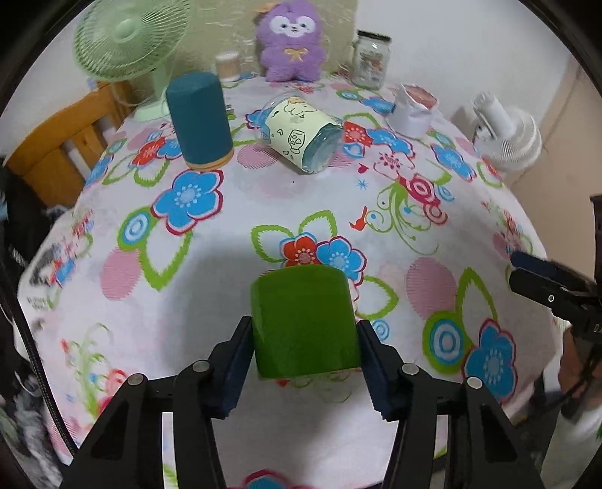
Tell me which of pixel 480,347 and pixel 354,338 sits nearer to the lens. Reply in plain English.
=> Looks like pixel 354,338.
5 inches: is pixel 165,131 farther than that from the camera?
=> Yes
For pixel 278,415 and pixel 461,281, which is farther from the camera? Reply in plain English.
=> I'd go with pixel 461,281.
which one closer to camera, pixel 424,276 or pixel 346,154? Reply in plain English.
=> Pixel 424,276 is the nearer one.
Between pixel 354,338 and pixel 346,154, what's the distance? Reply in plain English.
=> Estimated: 8.9 inches.
